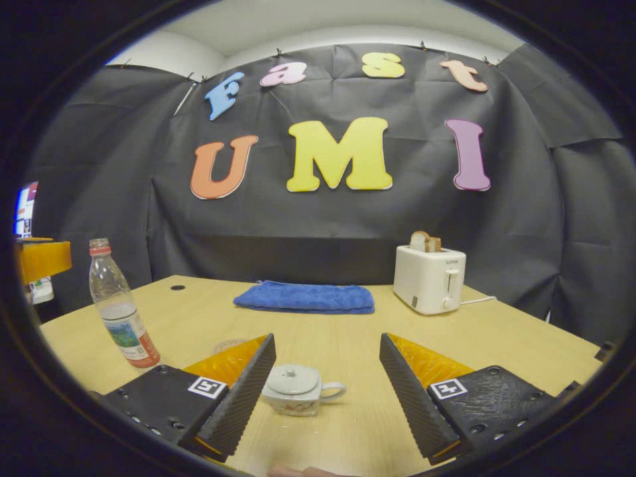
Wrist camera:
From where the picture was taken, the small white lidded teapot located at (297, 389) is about 138 mm away.
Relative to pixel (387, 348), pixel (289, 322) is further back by 298 mm.
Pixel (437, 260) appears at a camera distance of 398 mm.
